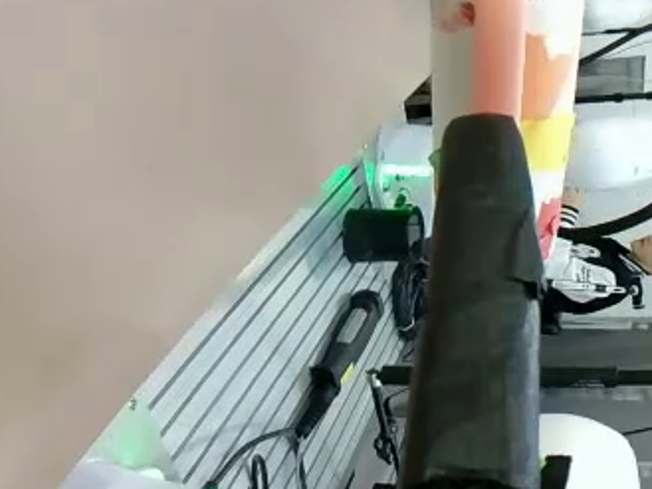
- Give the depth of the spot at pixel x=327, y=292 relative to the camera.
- 0.960 metres
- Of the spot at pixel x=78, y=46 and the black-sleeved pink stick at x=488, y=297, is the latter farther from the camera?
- no
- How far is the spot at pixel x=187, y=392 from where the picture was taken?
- 0.650 metres
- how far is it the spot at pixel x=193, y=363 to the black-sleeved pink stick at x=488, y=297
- 0.582 metres
